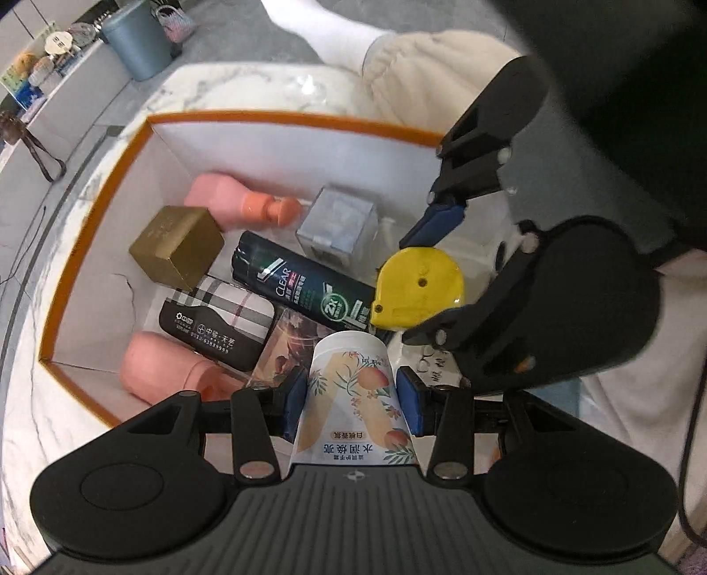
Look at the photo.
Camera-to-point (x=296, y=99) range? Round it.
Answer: Looking through the camera, point (x=296, y=99) is about 33 centimetres away.
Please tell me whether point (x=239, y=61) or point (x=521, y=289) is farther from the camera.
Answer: Of point (x=239, y=61) and point (x=521, y=289), the more distant from the viewpoint is point (x=239, y=61).
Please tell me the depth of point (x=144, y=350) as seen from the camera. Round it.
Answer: Judging by eye, point (x=144, y=350) is 20 centimetres from the camera.
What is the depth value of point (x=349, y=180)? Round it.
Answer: From the viewpoint of this photo, point (x=349, y=180) is 24 centimetres away.
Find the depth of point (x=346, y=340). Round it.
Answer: The distance between the lens and point (x=346, y=340) is 15 centimetres.
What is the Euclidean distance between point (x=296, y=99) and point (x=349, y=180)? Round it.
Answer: Taking depth into account, point (x=296, y=99) and point (x=349, y=180) are 17 centimetres apart.
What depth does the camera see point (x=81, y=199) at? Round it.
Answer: The camera's distance to point (x=81, y=199) comes out to 33 centimetres.
